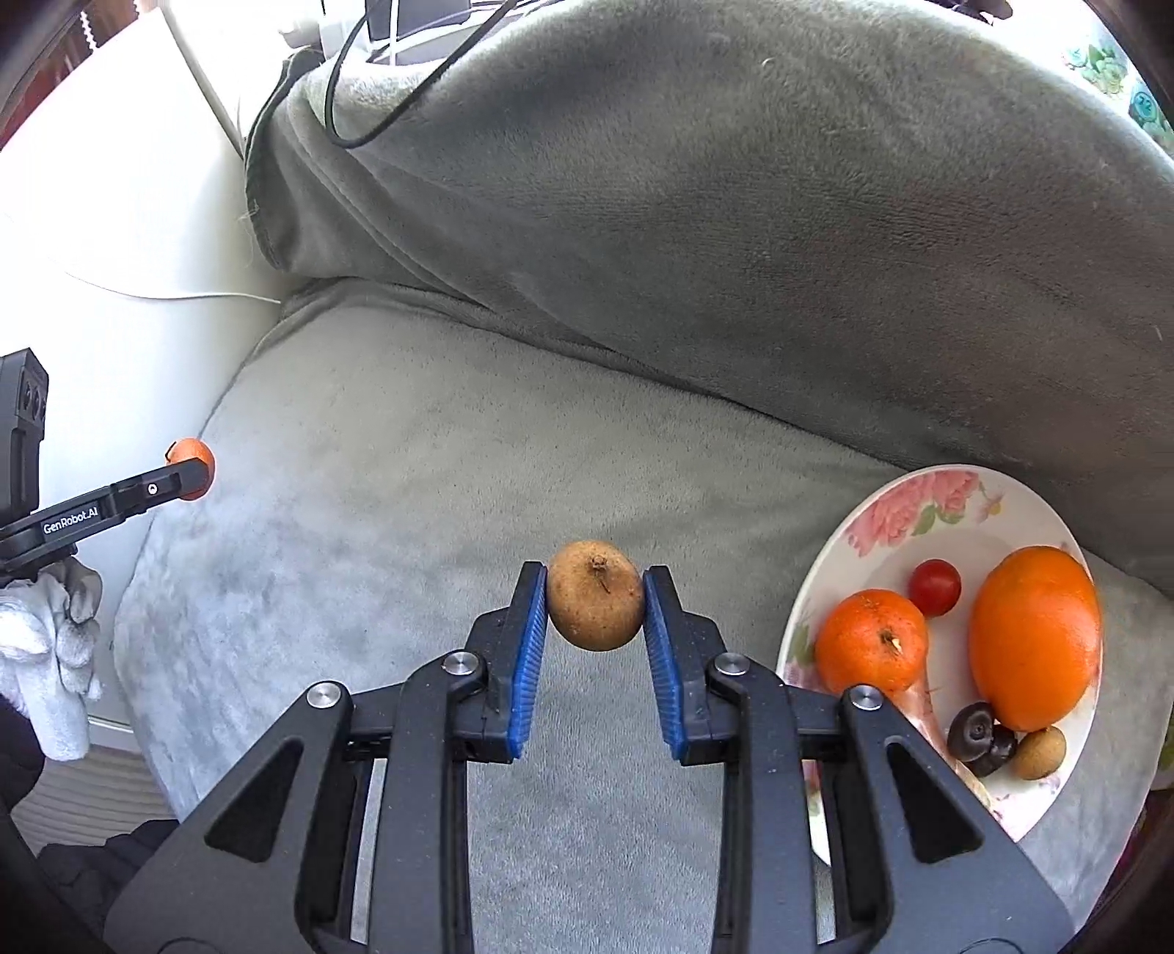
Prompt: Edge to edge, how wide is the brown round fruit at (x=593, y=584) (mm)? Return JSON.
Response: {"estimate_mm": 23}

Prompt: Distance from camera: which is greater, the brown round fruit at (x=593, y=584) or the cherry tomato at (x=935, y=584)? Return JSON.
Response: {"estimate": "cherry tomato"}

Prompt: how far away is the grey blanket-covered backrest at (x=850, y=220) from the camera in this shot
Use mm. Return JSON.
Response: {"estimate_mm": 101}

